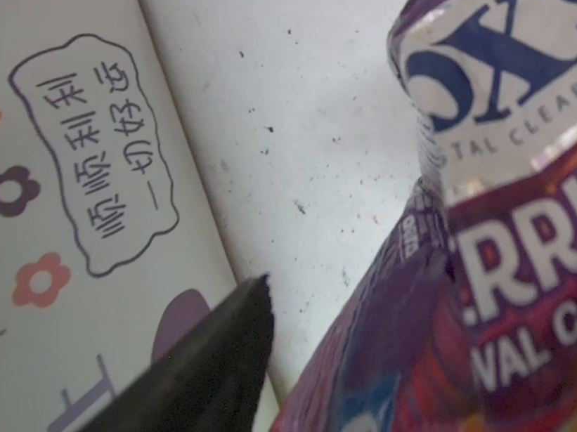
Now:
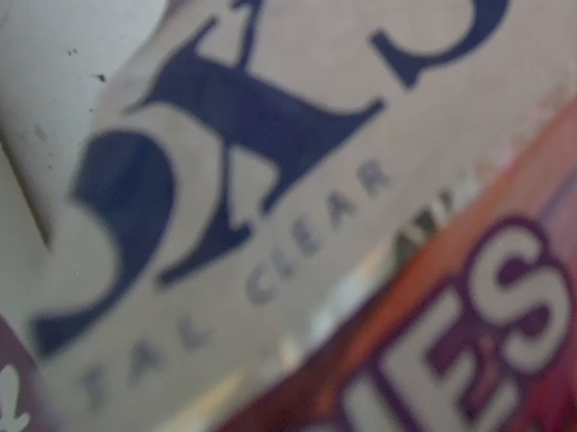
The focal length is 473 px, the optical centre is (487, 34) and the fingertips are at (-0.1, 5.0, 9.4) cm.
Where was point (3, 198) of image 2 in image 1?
[201, 213]
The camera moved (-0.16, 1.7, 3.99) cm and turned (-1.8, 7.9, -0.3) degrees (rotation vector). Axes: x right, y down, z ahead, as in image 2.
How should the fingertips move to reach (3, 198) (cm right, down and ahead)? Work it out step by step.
Same point in image 1: (201, 213)
Lens distortion: small
With the camera's turn undone = (201, 213) rotated by (1.8, -7.9, 0.3) degrees = (106, 212)
Shift in x = 106 - 3 = 103 px
Pixels from centre = 106 - 487 = -381 px
Depth = (focal length × move right - pixels from centre × move ahead) / shift = (473 × (-0.16) - (-381) × 3.99) / 103 = (-75.68 - (-1520.19)) / 103 = 1444.51 / 103 = 14.0 cm
Right of the camera ≈ -14.4 cm
Down from the camera ≈ 4.5 cm
Offset = (right, down, depth) - fingertips = (-14.4, 4.5, 14.0) - (-0.1, 5.0, 9.4) = (-14.3, -0.5, 4.6) cm
Between the fingers? no
